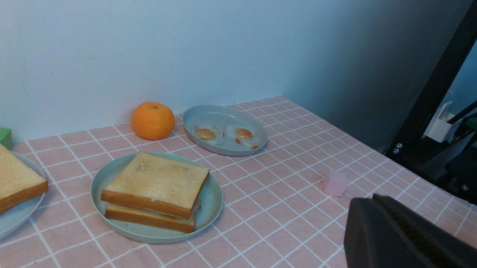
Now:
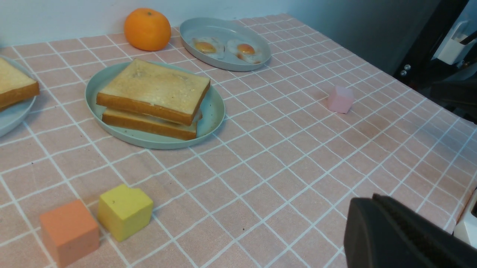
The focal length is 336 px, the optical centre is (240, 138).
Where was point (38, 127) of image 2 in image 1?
[44, 223]
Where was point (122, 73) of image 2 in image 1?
[126, 167]
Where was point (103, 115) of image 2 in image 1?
[106, 210]
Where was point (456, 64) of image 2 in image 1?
[446, 141]
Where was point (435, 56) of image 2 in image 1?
[425, 134]
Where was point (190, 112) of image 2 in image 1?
[189, 206]
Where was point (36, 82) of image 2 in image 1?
[46, 180]
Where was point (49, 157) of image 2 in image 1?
[51, 255]
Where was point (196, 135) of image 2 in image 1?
[194, 227]
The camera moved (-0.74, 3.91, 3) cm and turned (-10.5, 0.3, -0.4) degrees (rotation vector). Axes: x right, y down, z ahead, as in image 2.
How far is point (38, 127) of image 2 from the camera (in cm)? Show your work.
Same point in image 1: (44, 223)
Lens distortion: small
Without the rotation = (44, 223) rotated by (10.5, -0.3, 0.4) degrees = (47, 159)
Parallax in y = 159 - 127 = 32 px
Pixels from centre = 159 - 138 = 21 px
Depth = (focal length * move down - pixels from centre * move ahead) / parallax = (336 * 3.91 - 21 * 3) / 32 = (1313.76 - 63) / 32 = 1250.76 / 32 = 39.1 cm
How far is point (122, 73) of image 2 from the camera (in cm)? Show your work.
Same point in image 1: (126, 167)
Lens distortion: small
Without the rotation = (126, 167) rotated by (10.5, -0.3, 0.4) degrees = (124, 104)
Parallax in y = 104 - 73 = 31 px
Pixels from centre = 104 - 138 = -34 px
Depth = (focal length * move down - pixels from centre * move ahead) / parallax = (336 * 3.91 - (-34) * 3) / 31 = (1313.76 - (-102)) / 31 = 1415.76 / 31 = 45.7 cm
